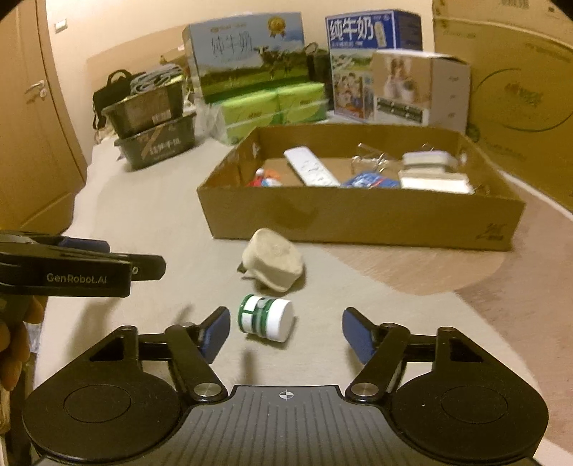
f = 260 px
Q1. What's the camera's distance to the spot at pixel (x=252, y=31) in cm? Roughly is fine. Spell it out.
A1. forty-five centimetres

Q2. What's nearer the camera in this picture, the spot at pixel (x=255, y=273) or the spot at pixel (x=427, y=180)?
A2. the spot at pixel (x=255, y=273)

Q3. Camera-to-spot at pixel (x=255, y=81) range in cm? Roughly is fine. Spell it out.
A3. fifty-three centimetres

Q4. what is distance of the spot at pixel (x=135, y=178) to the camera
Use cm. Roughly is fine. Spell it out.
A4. forty-nine centimetres

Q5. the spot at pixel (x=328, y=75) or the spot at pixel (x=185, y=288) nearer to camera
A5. the spot at pixel (x=185, y=288)

